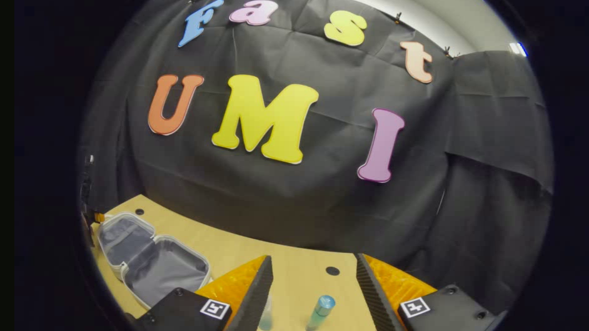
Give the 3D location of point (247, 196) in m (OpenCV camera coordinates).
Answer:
(-0.177, 0.128, 0.756)

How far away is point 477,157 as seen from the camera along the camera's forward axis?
659mm

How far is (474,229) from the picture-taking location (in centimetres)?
59.4

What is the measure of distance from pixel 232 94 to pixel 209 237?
0.620 meters

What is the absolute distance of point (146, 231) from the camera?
0.457 m

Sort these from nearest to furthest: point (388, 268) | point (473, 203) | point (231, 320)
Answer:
point (231, 320), point (388, 268), point (473, 203)

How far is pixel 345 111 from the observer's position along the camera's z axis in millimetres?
741

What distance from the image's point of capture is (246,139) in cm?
73.9

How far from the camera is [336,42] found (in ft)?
2.349

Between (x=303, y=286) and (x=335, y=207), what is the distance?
36.8 centimetres

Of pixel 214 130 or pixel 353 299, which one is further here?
pixel 214 130

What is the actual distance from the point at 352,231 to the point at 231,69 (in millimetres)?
911

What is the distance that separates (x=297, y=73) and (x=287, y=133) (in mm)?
274

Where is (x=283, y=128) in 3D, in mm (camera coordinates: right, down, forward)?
(-40, -152, 737)

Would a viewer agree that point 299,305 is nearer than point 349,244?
Yes

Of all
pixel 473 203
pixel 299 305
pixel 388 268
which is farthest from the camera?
pixel 473 203

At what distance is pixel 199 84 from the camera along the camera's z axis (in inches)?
28.48

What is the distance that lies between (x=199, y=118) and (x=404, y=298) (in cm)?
84.7

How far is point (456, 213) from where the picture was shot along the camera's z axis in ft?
2.336

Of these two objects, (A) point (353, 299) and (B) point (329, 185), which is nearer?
(A) point (353, 299)

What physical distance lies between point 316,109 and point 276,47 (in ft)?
1.161

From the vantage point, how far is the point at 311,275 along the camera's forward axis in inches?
23.70

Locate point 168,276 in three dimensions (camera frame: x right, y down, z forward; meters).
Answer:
(-0.327, 0.295, 0.367)
